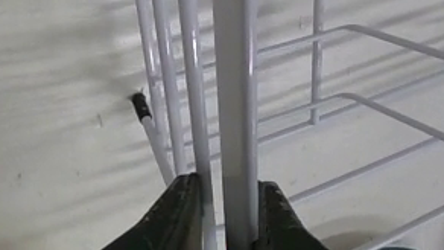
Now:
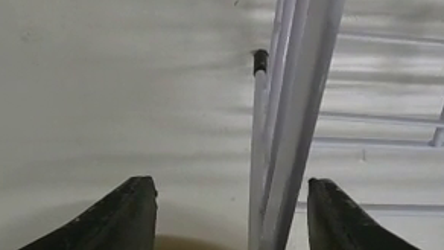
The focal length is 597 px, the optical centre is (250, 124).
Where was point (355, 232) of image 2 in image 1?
on the gripper
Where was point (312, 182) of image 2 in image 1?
on the gripper
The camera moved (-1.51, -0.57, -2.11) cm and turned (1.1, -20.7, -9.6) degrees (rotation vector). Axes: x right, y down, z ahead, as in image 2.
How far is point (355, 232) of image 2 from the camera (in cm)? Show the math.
Match in image 1: it moves with the camera, so can't triangulate
Depth: about 10.3 cm
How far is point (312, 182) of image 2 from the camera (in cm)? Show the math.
Match in image 1: it moves with the camera, so can't triangulate
Depth: about 14.4 cm
